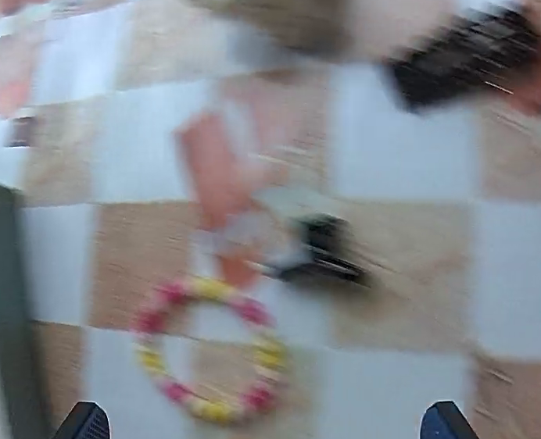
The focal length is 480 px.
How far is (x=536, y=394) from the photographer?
174 millimetres

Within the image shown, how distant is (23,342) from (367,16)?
25.4 cm

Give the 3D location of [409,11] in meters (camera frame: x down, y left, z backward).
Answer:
(-0.108, -0.070, -0.223)

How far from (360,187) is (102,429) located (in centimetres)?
15.2

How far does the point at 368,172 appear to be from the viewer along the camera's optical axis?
0.214 meters

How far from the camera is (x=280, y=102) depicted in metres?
0.232

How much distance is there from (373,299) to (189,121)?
128 mm

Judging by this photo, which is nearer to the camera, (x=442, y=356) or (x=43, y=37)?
(x=442, y=356)

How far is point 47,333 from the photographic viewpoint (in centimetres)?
24.7

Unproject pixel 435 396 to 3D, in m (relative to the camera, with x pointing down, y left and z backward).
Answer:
(0.074, -0.072, -0.187)

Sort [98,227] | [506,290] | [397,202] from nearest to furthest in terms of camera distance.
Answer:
[506,290], [397,202], [98,227]

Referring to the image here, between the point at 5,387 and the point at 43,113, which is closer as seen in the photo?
the point at 5,387

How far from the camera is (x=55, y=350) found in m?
0.243

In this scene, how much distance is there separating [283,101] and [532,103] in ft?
0.395

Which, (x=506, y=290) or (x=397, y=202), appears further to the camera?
(x=397, y=202)

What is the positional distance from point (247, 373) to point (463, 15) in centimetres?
20.6

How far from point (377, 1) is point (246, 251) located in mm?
145

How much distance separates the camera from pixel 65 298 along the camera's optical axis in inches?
9.72

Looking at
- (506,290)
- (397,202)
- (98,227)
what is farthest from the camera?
(98,227)

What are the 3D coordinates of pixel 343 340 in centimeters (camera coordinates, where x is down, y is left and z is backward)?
(5.2, -3.2, -20.3)

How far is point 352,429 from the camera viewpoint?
19.4 centimetres

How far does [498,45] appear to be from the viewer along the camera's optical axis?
0.641ft

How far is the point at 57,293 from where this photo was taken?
0.249m
